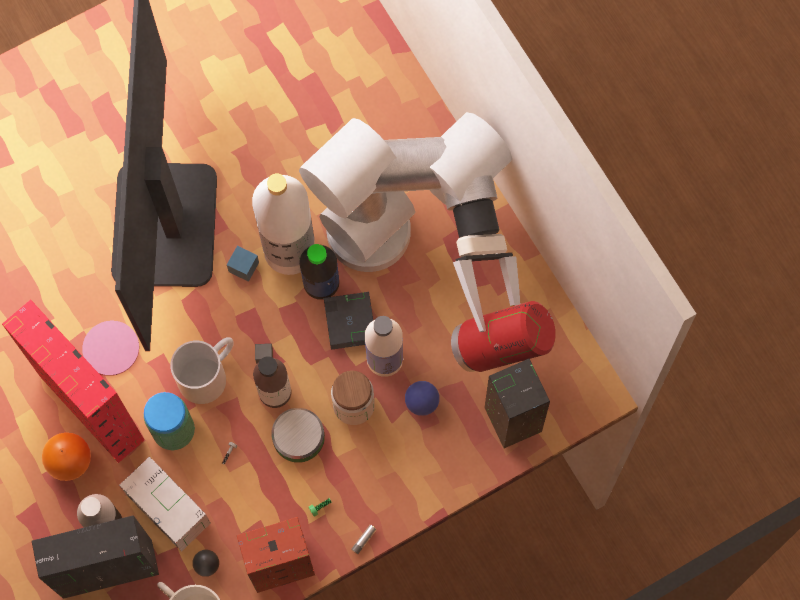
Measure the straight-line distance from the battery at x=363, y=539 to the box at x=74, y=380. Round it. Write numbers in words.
Fifty-four centimetres.

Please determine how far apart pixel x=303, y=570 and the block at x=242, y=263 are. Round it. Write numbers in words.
Fifty-three centimetres.

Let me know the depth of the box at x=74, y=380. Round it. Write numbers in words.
Two hundred seventy-six centimetres.

